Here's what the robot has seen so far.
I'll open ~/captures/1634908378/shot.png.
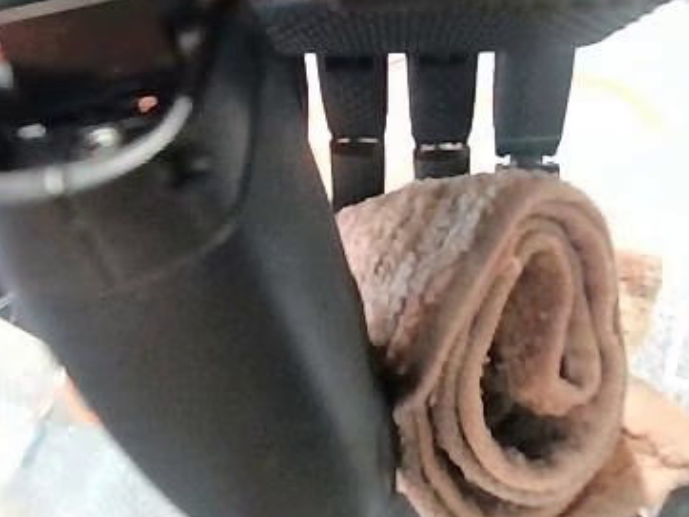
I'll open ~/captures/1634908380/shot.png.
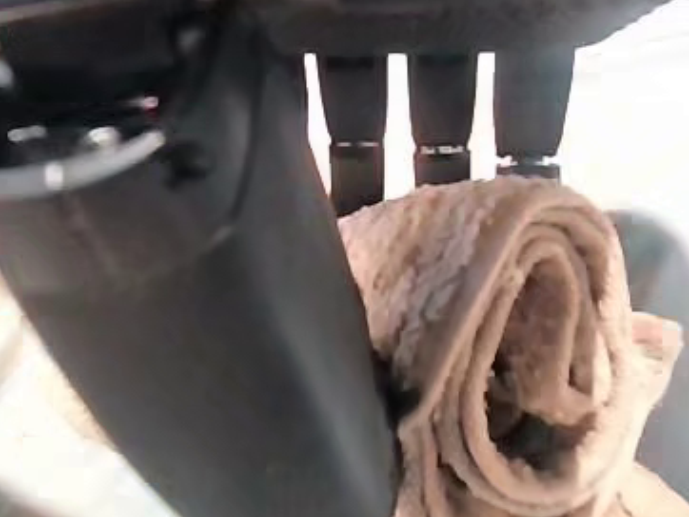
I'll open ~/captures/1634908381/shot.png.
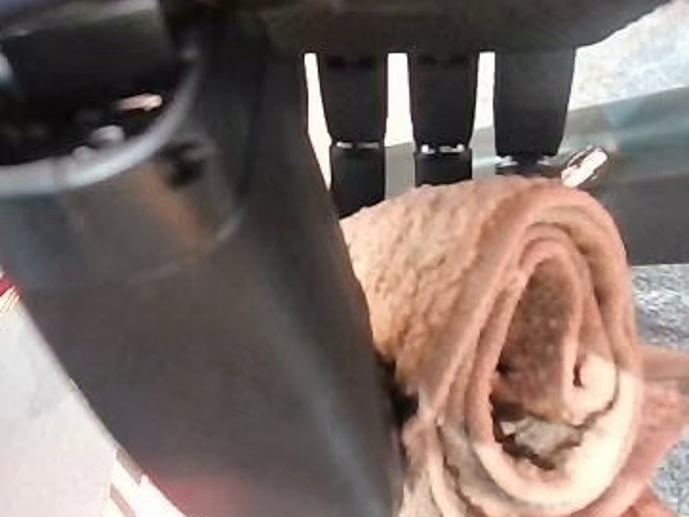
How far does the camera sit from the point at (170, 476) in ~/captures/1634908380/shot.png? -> 8.2 centimeters or so.
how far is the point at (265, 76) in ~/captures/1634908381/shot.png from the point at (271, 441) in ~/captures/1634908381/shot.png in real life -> 4.9 centimeters or so.
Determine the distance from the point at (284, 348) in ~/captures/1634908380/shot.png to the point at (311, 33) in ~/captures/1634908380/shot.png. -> About 3.9 centimeters, straight-line.
